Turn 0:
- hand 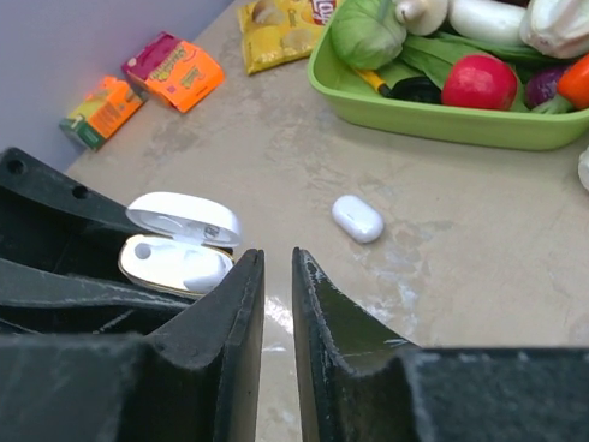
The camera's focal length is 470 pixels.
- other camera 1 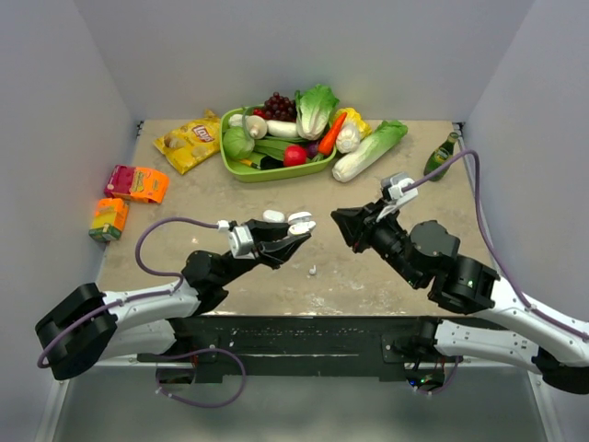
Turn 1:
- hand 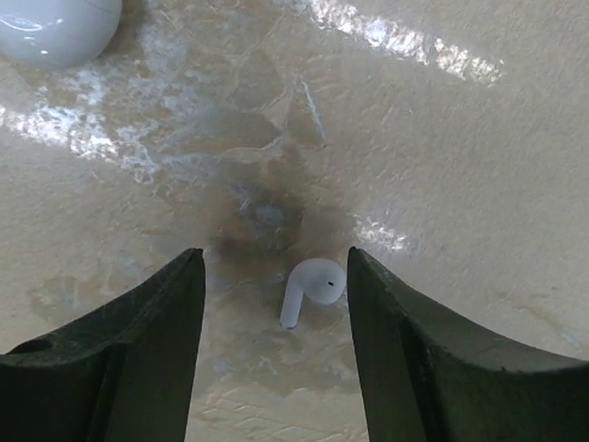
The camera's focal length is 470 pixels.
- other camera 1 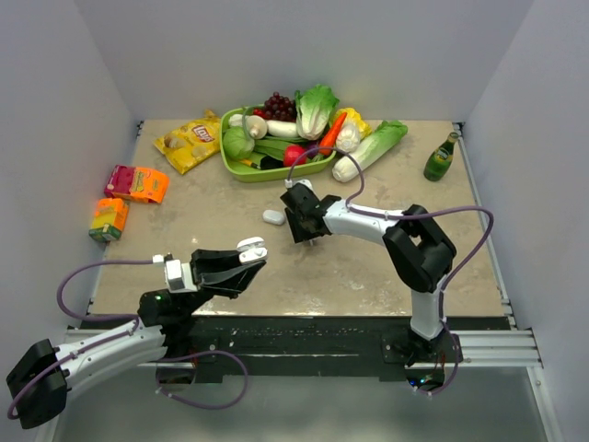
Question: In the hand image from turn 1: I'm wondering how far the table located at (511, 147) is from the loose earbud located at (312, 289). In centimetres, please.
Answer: 8.3 cm

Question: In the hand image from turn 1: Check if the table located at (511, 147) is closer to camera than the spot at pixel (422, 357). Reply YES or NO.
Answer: NO

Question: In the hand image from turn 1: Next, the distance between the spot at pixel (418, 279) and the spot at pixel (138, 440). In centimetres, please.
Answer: 11.9 cm

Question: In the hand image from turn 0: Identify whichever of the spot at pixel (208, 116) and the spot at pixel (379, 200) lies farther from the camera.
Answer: the spot at pixel (208, 116)

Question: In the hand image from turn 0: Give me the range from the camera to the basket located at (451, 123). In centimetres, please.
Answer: 53.2 cm

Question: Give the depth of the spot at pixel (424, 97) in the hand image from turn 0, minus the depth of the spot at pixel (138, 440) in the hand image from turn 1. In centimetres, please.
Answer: 50.9 cm

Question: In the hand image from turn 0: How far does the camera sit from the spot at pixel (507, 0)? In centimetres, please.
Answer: 57.2 cm

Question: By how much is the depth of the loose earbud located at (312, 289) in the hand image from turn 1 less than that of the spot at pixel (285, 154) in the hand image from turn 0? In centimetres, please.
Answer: 47.2 cm

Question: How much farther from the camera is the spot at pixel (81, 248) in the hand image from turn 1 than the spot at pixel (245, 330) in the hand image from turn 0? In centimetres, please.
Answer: 7.2 cm

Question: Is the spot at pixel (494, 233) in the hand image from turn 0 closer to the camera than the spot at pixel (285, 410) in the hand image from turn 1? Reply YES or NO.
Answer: NO

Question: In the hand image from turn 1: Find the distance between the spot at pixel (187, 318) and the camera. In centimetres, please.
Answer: 11.6 cm

